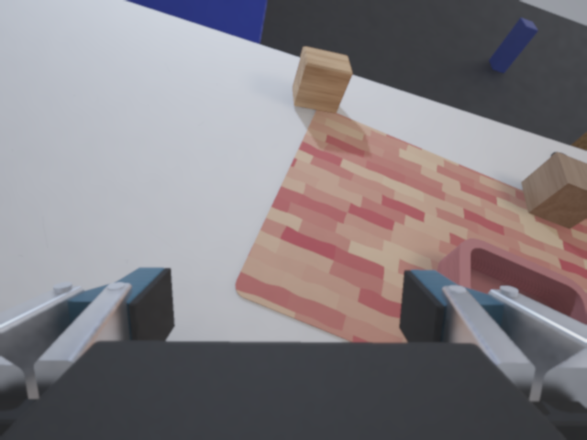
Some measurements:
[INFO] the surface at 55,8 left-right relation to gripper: Left.
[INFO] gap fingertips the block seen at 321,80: 21.7 cm.
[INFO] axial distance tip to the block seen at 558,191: 15.7 cm.
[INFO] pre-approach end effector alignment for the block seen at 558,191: 21.8 cm to the right, then 1.8 cm up.
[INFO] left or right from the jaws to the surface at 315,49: Right.
